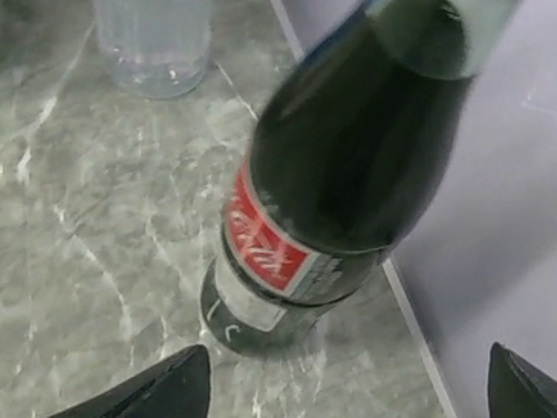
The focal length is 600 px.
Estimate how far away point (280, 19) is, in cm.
41.1
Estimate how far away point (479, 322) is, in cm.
36.5
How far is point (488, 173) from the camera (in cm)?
31.9
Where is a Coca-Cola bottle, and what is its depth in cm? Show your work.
Position in the image: (343, 167)
Edges: (294, 72), (448, 157)
Apparent size = sqrt((448 - 294)^2 + (157 - 72)^2) = 176 px
Physical size: about 4.7 cm
Distance = focal length * physical size / apparent size = 600 * 4.7 / 176 = 16.0 cm
